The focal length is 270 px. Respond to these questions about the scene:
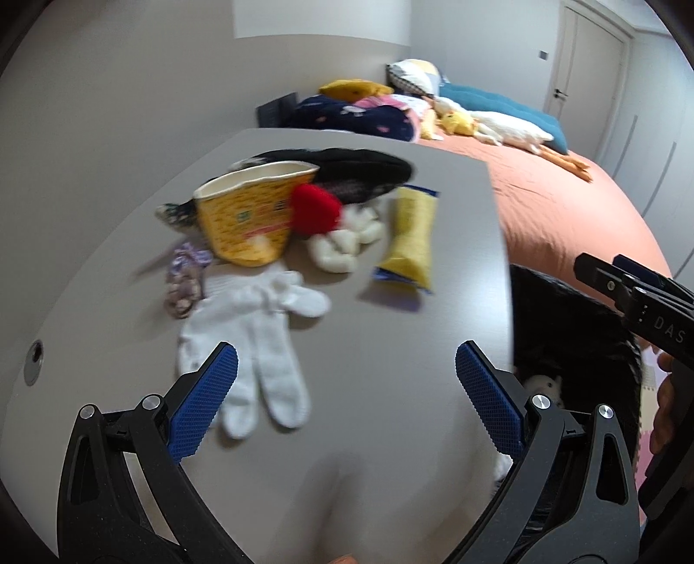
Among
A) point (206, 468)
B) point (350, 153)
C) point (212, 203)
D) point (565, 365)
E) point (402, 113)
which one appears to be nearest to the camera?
point (206, 468)

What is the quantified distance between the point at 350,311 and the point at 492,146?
142.4 cm

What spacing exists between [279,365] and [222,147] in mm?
444

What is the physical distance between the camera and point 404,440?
0.139 m

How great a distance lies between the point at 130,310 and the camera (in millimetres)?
192

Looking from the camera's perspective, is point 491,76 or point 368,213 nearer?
point 368,213

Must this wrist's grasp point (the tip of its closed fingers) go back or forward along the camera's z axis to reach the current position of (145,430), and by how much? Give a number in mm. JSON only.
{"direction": "back", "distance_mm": 82}

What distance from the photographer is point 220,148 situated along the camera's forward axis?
1.400 ft

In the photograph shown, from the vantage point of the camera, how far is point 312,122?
54.5 cm

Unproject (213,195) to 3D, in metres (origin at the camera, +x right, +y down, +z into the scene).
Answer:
(-0.093, -0.055, 0.162)

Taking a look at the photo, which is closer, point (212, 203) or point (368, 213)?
point (212, 203)

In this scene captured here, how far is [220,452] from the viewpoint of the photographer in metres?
0.127

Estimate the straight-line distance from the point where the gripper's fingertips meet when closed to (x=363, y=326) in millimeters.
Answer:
63

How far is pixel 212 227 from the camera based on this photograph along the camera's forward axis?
0.597 ft

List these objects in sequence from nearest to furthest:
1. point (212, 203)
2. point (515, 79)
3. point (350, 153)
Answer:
point (212, 203) → point (350, 153) → point (515, 79)

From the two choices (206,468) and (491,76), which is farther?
(491,76)

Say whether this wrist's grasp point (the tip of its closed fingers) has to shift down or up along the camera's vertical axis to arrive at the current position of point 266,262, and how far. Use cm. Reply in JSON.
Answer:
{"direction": "up", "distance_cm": 4.6}

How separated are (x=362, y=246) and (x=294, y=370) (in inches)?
5.10

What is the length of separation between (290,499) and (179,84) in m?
0.530

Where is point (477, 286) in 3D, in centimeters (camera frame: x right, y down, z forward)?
(11.4, 1.0, 21.7)

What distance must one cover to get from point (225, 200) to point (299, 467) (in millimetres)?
184

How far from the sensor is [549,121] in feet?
4.393

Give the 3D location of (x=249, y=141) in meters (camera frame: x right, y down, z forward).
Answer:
(-0.188, -0.253, 0.436)

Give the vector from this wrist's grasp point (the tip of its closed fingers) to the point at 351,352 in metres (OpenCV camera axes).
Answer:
(0.003, 0.018, 0.049)

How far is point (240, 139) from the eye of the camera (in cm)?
44.8

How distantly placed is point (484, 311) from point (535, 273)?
0.187m

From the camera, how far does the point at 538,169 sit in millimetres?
1045
